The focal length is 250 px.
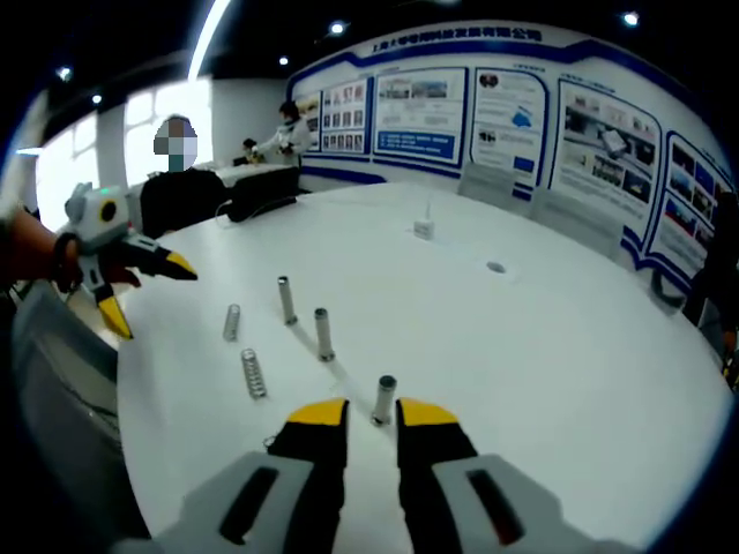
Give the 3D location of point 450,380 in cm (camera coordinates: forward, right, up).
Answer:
(21.1, 7.4, -9.0)

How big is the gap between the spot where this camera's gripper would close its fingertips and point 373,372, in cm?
9.4

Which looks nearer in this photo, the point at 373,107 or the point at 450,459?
the point at 450,459

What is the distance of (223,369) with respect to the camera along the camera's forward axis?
0.653 ft

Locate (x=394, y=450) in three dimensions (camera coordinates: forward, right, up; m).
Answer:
(0.153, 0.016, -0.125)

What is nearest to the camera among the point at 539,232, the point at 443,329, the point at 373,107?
the point at 443,329

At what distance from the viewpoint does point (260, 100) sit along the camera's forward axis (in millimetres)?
3259

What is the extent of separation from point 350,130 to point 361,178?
716 millimetres

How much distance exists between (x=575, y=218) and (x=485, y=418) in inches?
36.52

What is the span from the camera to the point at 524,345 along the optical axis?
24.8cm

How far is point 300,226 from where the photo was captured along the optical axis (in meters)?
0.532

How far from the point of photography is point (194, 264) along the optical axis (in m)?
0.370

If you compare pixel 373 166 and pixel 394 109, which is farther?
pixel 373 166

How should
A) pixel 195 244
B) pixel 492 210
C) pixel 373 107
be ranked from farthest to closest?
pixel 373 107 > pixel 492 210 > pixel 195 244

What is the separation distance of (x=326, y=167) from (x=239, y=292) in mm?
3765

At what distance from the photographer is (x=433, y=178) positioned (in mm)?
2284

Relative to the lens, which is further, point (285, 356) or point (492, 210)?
point (492, 210)

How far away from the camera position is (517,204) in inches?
68.74

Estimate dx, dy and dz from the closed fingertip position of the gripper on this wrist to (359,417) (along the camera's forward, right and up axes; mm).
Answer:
(52, -15, -45)

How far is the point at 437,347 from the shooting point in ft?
0.810

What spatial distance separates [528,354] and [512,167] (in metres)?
2.034

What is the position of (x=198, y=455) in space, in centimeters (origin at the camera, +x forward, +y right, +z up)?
(12.0, -14.2, -13.7)

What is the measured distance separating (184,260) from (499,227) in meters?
0.736

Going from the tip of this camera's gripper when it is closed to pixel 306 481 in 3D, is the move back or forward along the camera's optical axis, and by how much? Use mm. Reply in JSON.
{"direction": "back", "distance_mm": 81}

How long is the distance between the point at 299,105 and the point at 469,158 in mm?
3390

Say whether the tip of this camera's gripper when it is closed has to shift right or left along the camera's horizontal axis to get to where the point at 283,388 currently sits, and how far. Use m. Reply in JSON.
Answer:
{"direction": "left", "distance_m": 0.085}

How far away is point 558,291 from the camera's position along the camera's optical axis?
358mm
